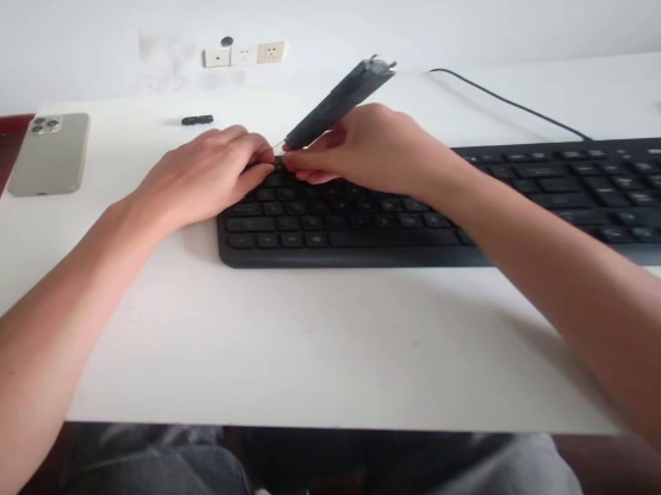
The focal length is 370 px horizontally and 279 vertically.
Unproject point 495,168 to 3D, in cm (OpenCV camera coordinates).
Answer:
(13.5, -9.5, 39.8)

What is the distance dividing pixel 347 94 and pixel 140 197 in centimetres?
17.8

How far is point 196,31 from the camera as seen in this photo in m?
0.983

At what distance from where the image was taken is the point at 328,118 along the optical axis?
0.935 ft

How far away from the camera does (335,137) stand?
1.126ft

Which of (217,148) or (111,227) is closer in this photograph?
(111,227)

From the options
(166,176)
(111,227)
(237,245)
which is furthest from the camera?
(237,245)

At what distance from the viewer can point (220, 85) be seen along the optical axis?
115.5 centimetres

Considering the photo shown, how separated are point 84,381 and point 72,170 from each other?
26.2cm

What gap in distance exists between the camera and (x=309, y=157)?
0.305 m

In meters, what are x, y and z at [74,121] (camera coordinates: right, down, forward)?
(-0.289, -0.194, 0.351)

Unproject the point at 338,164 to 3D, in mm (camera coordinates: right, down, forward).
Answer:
(8, -80, 292)

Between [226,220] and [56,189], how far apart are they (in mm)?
188

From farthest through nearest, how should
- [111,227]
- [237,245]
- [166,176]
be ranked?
[237,245] > [166,176] > [111,227]

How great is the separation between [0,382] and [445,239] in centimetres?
33.7

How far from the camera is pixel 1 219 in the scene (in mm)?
280

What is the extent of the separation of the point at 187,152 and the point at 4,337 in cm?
21.9

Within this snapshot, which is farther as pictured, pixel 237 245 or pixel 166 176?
pixel 237 245

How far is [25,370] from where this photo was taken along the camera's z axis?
0.191 m

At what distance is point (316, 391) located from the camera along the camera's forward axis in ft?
0.961

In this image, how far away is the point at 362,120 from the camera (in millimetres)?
294

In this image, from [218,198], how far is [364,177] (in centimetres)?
10.6
